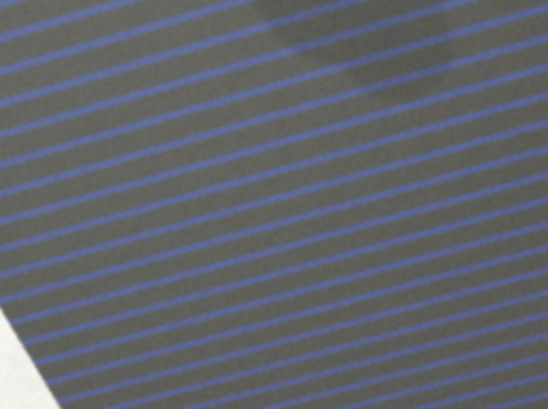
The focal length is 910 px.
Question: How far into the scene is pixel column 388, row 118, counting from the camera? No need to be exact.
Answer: about 12 inches

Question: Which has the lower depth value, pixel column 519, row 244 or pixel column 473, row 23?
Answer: pixel column 473, row 23

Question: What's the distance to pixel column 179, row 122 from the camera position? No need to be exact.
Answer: about 12 inches

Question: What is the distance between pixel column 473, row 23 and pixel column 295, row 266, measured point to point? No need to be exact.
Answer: about 4 inches

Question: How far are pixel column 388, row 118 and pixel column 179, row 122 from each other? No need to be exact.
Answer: about 3 inches

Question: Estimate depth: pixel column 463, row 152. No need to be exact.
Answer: about 13 inches

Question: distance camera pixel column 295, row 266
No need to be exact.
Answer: about 14 inches

